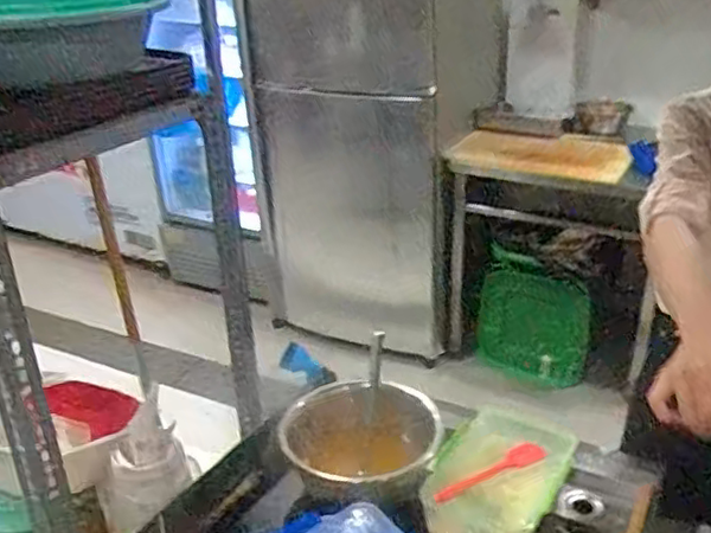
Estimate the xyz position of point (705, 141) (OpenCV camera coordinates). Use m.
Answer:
(0.497, -0.178, 1.039)

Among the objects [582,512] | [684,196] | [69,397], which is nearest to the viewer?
[684,196]

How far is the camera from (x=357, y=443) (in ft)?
4.038

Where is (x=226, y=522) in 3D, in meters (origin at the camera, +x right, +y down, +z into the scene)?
(-0.180, 0.361, 1.064)

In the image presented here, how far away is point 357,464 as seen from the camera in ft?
4.017

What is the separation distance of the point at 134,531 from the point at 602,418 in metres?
0.756

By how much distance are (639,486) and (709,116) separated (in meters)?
0.573

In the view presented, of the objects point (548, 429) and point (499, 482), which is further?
point (548, 429)

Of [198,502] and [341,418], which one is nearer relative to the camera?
[198,502]

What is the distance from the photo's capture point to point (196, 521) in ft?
3.497

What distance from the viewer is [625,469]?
116.0 centimetres

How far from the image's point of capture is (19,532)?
118.9 cm

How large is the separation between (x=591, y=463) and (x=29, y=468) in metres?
0.820

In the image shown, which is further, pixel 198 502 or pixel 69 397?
pixel 69 397

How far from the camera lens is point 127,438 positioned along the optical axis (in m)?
1.061

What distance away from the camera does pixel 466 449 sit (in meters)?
1.137

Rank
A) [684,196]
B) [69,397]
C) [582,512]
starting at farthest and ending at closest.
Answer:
[69,397] → [582,512] → [684,196]

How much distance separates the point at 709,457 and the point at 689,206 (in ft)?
1.296

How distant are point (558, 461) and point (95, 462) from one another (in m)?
0.661

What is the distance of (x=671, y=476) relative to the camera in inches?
44.80

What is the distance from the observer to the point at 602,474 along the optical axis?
3.838 feet

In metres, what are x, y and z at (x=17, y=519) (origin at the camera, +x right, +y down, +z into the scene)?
(-0.518, 0.389, 1.181)

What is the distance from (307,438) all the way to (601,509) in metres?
0.478
